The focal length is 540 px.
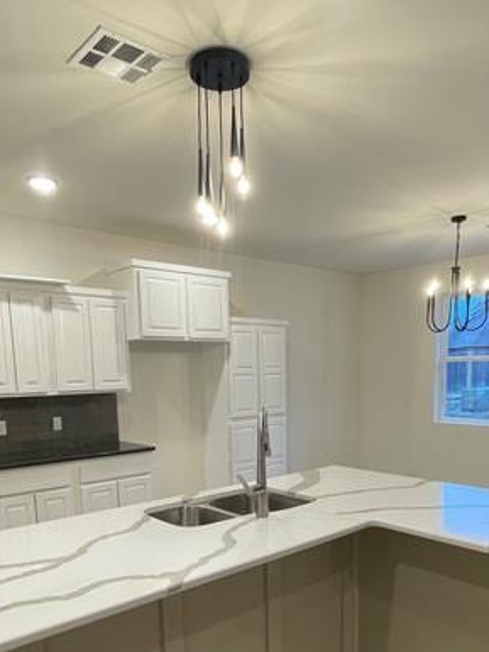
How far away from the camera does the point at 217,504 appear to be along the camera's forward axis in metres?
2.39

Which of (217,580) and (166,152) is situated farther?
(166,152)

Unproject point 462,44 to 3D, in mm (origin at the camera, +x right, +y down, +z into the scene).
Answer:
(823, -1005, 2310)

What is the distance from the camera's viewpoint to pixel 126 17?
2.12m

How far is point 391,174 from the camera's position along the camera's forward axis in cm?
364

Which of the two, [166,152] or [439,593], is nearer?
[439,593]

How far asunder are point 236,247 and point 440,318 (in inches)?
99.7

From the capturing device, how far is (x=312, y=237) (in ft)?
16.7

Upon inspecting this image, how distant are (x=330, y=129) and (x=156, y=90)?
0.91m

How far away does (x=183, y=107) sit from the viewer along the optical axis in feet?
8.94

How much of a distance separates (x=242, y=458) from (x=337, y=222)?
2246 mm

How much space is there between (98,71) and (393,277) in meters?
4.87

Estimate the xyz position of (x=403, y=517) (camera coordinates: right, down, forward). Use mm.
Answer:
(644, 777, 2031)

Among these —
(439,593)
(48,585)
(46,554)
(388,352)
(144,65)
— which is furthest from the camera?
(388,352)

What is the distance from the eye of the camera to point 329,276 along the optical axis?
6639mm

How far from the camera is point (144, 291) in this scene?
431cm

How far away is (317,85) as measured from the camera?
2.58 metres

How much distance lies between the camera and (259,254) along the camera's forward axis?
5.75m

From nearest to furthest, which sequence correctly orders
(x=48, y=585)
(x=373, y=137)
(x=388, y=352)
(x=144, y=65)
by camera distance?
(x=48, y=585) < (x=144, y=65) < (x=373, y=137) < (x=388, y=352)

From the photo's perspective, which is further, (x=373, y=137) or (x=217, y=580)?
(x=373, y=137)

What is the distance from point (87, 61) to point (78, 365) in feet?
7.27

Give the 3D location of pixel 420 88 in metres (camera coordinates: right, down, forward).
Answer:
(0.77, -0.97, 2.62)

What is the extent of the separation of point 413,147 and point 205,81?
1376 millimetres
